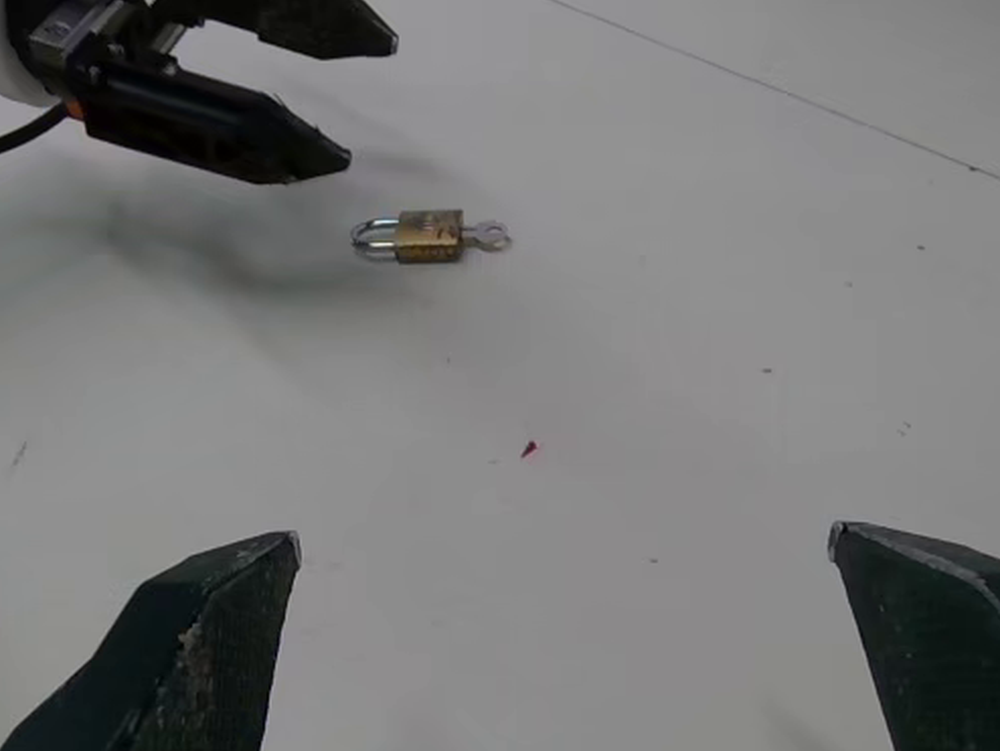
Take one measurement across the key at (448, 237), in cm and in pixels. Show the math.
Physical size: about 5.8 cm
Opposite edges: (353, 237), (509, 237)
Apparent size = 509 - 353 = 156 px
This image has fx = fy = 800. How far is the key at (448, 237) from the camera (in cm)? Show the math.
Distance from the camera = focal length * physical size / apparent size = 800 * 5.8 / 156 = 29.7 cm
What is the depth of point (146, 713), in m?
0.062
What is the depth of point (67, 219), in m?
0.318
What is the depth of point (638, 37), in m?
0.405
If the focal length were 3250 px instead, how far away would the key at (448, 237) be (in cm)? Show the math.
Distance from the camera = focal length * physical size / apparent size = 3250 * 5.8 / 156 = 120.8 cm
